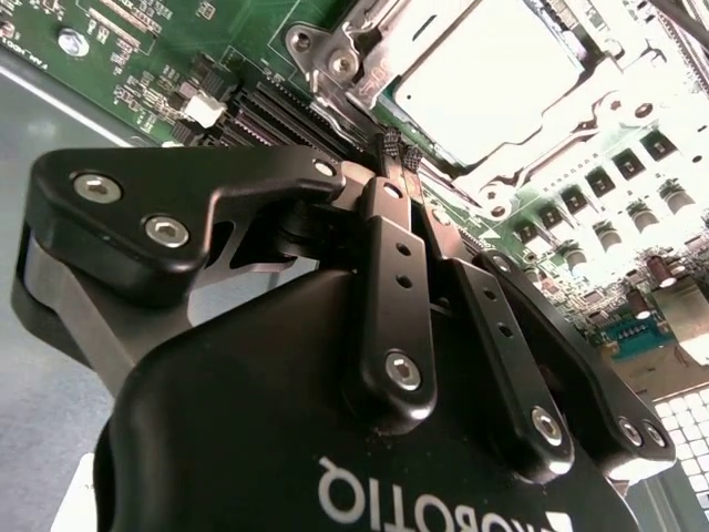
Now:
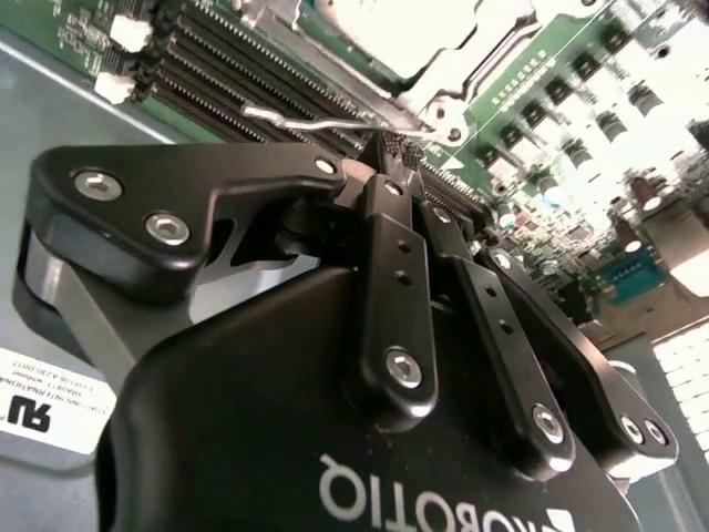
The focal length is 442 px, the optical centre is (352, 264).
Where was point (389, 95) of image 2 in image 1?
[447, 177]
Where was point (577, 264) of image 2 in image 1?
[586, 321]
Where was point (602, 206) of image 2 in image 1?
[618, 277]
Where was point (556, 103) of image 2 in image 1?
[597, 193]
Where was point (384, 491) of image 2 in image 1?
on the gripper
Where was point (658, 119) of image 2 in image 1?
[686, 215]
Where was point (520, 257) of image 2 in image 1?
hidden
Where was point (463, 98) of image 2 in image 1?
[514, 183]
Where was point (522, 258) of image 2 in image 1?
hidden
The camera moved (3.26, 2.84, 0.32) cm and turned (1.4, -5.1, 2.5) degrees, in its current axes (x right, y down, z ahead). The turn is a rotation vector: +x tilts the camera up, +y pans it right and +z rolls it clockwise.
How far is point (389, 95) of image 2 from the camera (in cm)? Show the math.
Match in image 1: (447, 177)
Lens distortion: small
Without the rotation = (447, 177) rotated by (-1.4, 5.1, -2.5) degrees = (485, 181)
Shift in x = 485 - 389 = 96 px
Pixels from centre = 485 - 352 = 133 px
Depth = (focal length × move right - pixels from centre × move ahead) / shift = (442 × 3.26 - 133 × 0.32) / 96 = (1440.92 - 42.56) / 96 = 1398.36 / 96 = 14.6 cm
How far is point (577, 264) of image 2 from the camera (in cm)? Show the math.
Match in image 1: (586, 321)
Lens distortion: small
Without the rotation = (586, 321) rotated by (-1.4, 5.1, -2.5) degrees = (643, 324)
Shift in x = 643 - 577 = 66 px
Pixels from centre = 643 - 352 = 291 px
Depth = (focal length × move right - pixels from centre × move ahead) / shift = (442 × 3.26 - 291 × 0.32) / 66 = (1440.92 - 93.12) / 66 = 1347.8 / 66 = 20.4 cm
